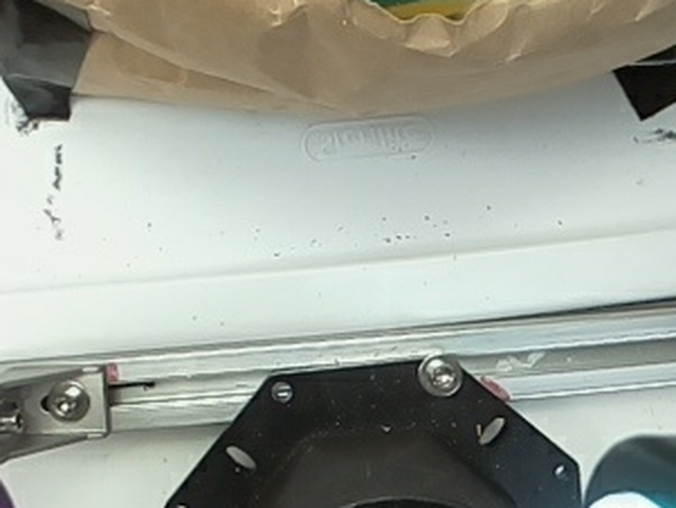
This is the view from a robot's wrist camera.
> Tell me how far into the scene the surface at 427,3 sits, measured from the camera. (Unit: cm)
27.6 cm
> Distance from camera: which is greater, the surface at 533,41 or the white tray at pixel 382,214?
the white tray at pixel 382,214
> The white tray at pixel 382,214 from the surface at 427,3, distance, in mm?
82 mm
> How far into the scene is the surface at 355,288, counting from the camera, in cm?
29.8 cm
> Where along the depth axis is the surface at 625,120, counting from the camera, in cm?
30.3 cm
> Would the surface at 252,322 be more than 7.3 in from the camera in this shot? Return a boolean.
true
